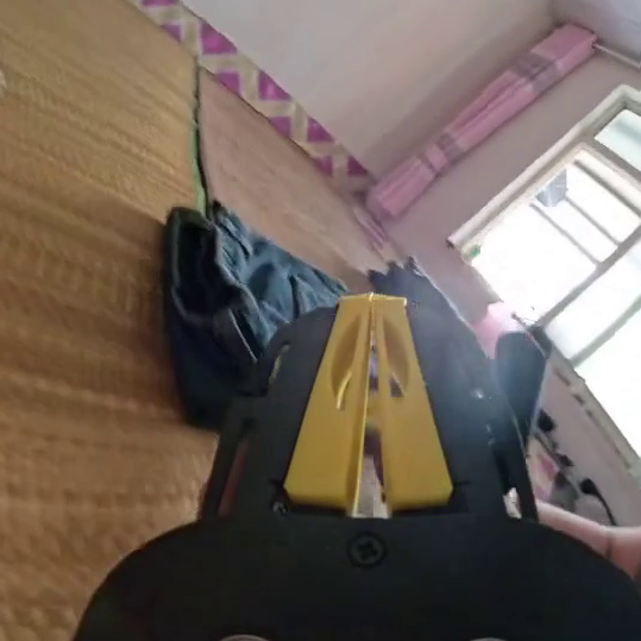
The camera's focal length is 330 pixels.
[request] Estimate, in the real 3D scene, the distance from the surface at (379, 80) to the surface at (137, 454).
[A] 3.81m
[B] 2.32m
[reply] B
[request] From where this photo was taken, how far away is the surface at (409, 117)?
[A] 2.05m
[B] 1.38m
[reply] A
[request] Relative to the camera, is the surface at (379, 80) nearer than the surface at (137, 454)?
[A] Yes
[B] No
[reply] B
